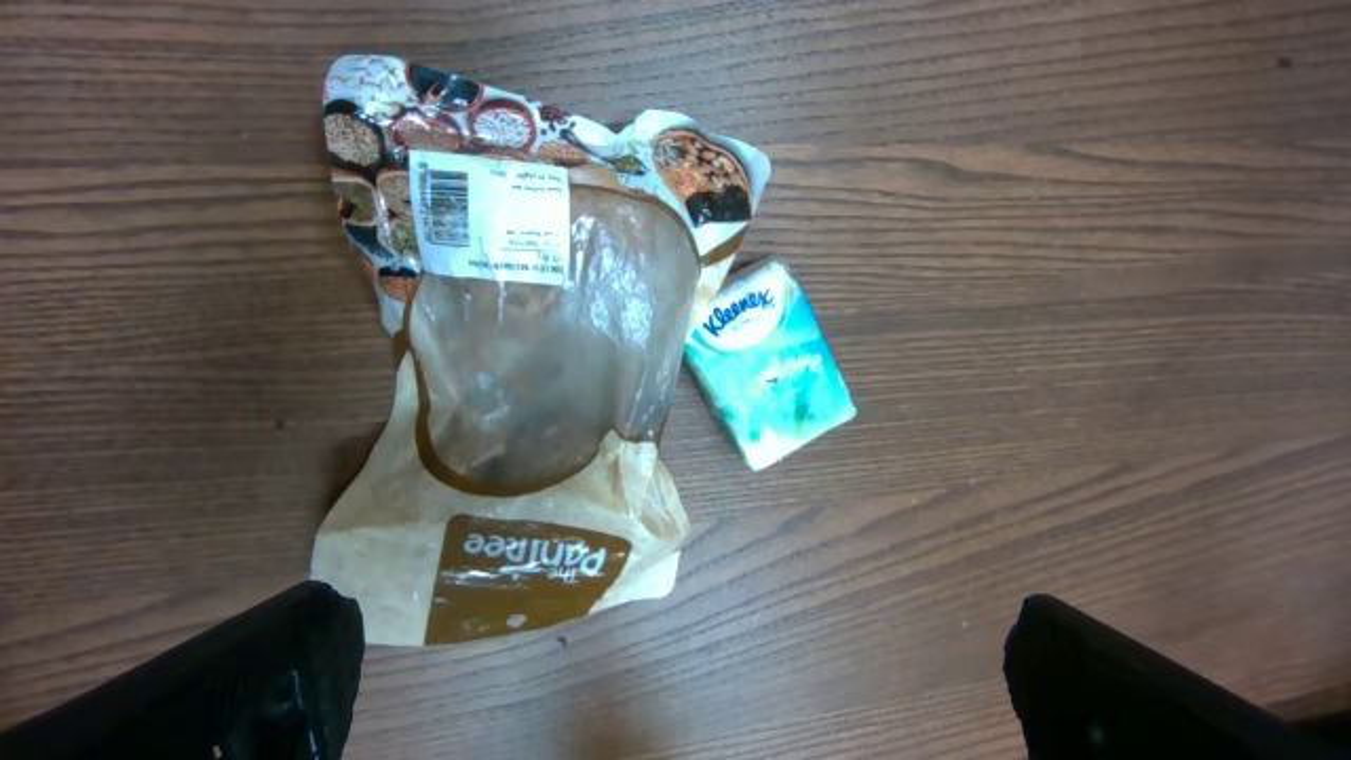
**Question:** How far from the Kleenex tissue pack at (x=756, y=351) is the snack bag at (x=545, y=229)? Use inches. Just the number.
**Answer:** 3.9

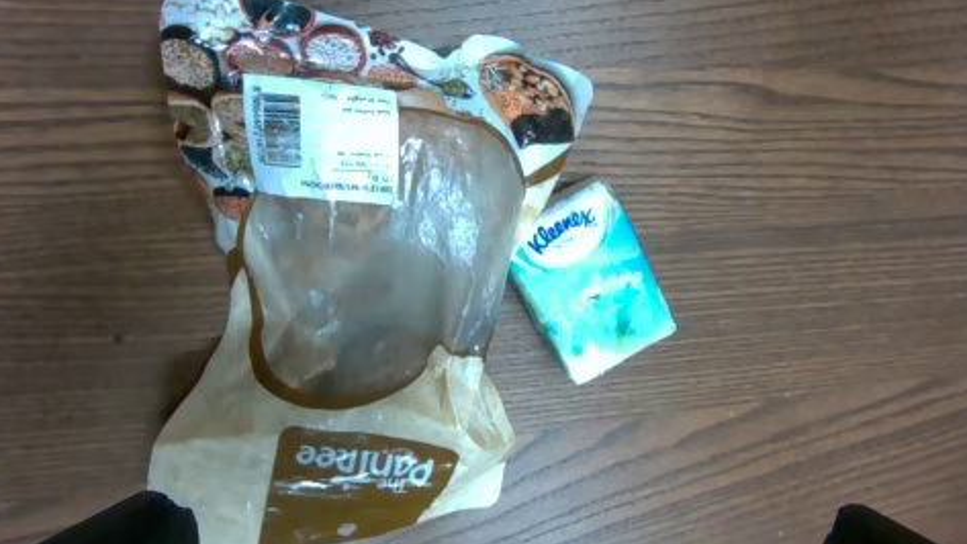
**Question:** How far from the Kleenex tissue pack at (x=579, y=268) is the snack bag at (x=375, y=150)? Use inches. Just the number.
**Answer:** 3.9

